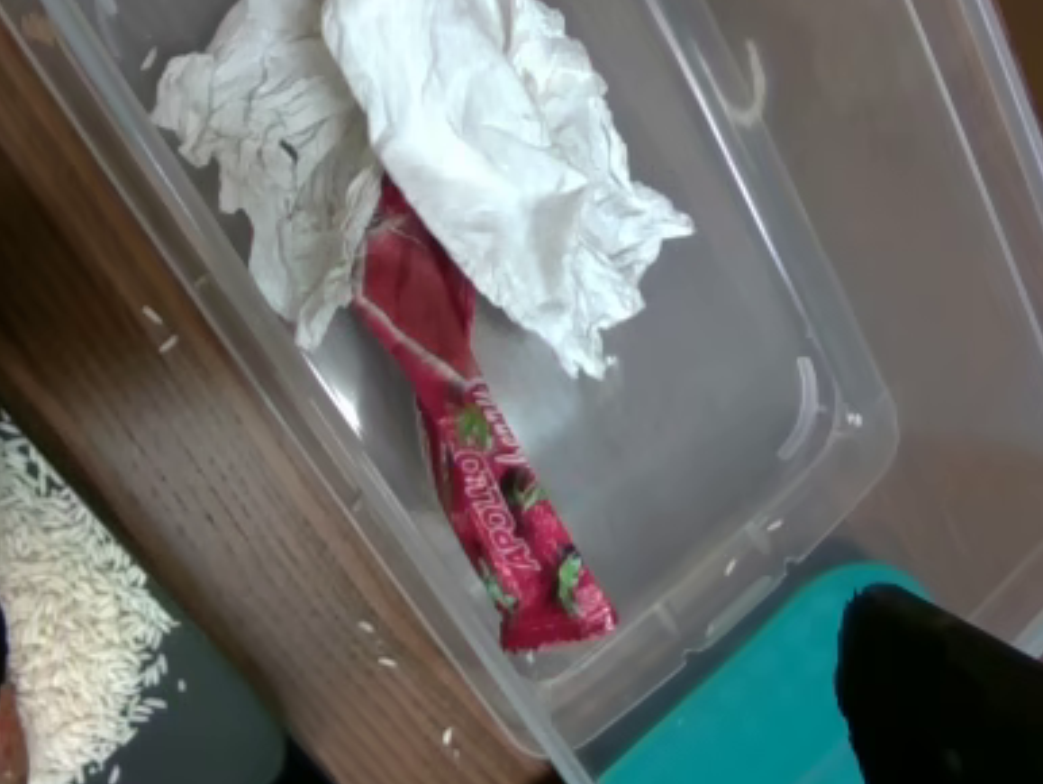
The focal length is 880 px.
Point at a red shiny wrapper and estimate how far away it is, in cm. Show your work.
Pixel: (487, 469)
Edges: (376, 212), (566, 645)
Apparent span = √((566 − 376)² + (645 − 212)²) = 473 px
True span ≈ 12.5 cm
Distance = focal length × true span ÷ apparent span = 880 × 12.5 ÷ 473 = 23.3 cm
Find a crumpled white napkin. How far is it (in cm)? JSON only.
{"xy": [422, 90], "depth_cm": 22.6}
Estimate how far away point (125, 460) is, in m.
0.250
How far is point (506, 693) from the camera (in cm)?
19.4
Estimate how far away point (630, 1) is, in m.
0.291
